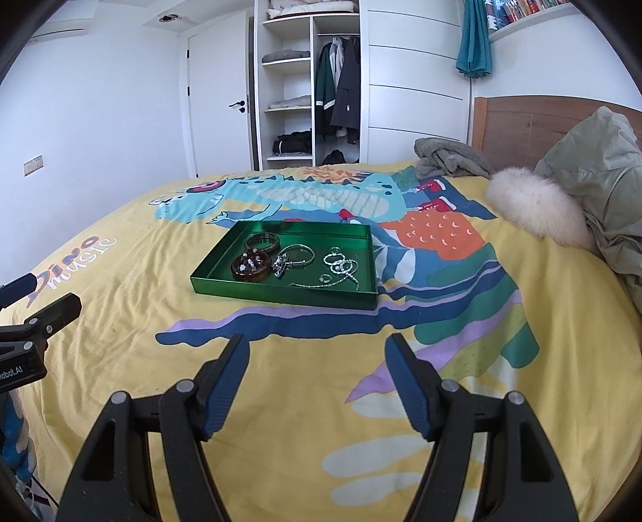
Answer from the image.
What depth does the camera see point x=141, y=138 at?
157.1 centimetres
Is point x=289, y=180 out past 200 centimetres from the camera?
No
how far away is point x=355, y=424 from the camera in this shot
20.8 centimetres
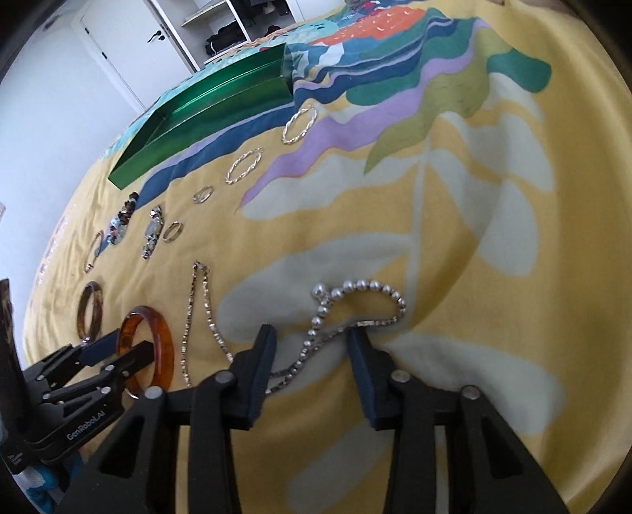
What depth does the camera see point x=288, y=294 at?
11.3 centimetres
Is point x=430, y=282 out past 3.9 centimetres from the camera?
Yes
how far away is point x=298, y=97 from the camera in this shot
19.5 centimetres
